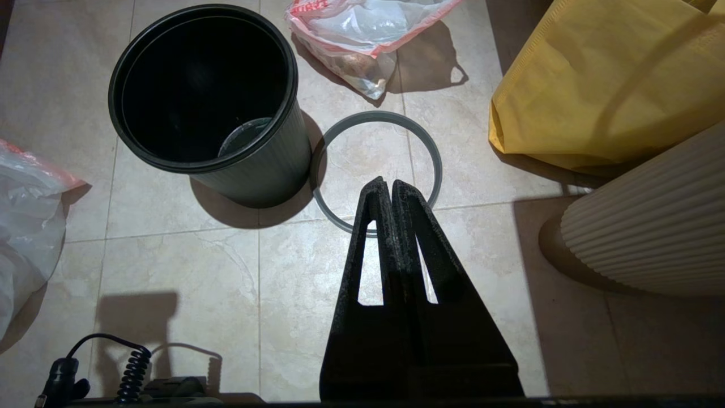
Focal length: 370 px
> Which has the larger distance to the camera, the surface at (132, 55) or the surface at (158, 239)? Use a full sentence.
Of the two, the surface at (132, 55) and the surface at (158, 239), the farther is the surface at (158, 239).
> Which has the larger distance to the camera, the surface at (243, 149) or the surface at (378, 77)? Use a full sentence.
Of the two, the surface at (243, 149) and the surface at (378, 77), the farther is the surface at (378, 77).
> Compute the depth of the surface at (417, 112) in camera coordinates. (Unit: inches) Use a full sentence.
From the lens, the surface at (417, 112) is about 29.4 inches away.
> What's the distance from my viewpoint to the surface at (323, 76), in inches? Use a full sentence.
The distance from the camera to the surface at (323, 76) is 30.7 inches.
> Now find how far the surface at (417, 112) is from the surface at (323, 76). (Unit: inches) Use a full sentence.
The 3D distance between the surface at (323, 76) and the surface at (417, 112) comes to 8.6 inches.
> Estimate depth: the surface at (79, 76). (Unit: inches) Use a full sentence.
The surface at (79, 76) is at a depth of 31.7 inches.
